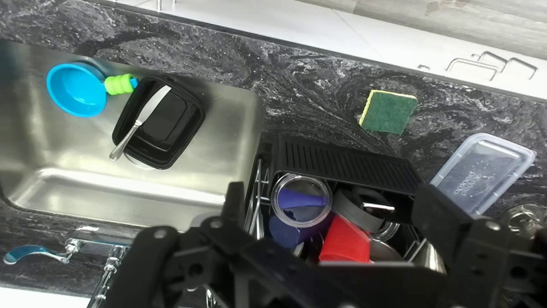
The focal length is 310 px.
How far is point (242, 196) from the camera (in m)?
0.141
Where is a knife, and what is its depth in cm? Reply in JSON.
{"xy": [143, 117], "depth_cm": 71.6}
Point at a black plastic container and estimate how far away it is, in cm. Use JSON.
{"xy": [170, 121], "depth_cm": 73.5}
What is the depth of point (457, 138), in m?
0.616
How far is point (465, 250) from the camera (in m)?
0.094
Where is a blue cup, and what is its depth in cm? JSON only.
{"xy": [77, 90], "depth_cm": 69.4}
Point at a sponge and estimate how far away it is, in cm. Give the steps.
Pixel: (388, 112)
Endpoints: (363, 108), (410, 116)
Size in the image = √((410 - 363)² + (116 - 108)²) = 48 px
True size ≈ 8.9 cm
Distance = focal length × true size / size in the image = 310 × 8.9 / 48 = 57.5 cm
